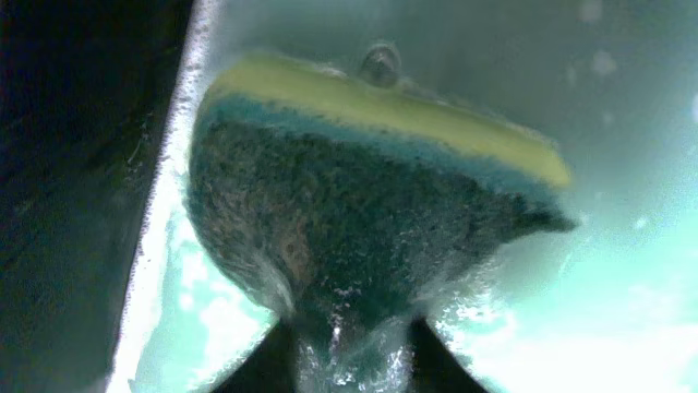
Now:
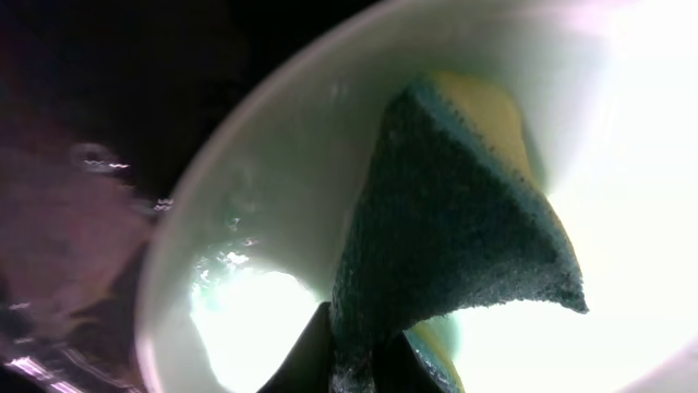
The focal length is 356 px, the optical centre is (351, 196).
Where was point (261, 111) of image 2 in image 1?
out of view
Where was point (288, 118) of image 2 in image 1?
out of view
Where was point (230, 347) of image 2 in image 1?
out of view
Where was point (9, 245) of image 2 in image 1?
out of view
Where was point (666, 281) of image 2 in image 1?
out of view
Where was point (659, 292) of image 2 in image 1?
out of view
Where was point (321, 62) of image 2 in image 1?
out of view
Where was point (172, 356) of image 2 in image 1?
out of view
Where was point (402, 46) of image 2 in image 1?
out of view
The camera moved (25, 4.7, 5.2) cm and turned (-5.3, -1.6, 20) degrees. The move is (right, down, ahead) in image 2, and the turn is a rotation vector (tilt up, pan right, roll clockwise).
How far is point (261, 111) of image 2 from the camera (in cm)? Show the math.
Match in image 1: out of view, so can't triangulate
Depth by eye ≈ 7.4 cm
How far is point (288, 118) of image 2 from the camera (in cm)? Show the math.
Match in image 1: out of view, so can't triangulate
Depth by eye ≈ 7.5 cm
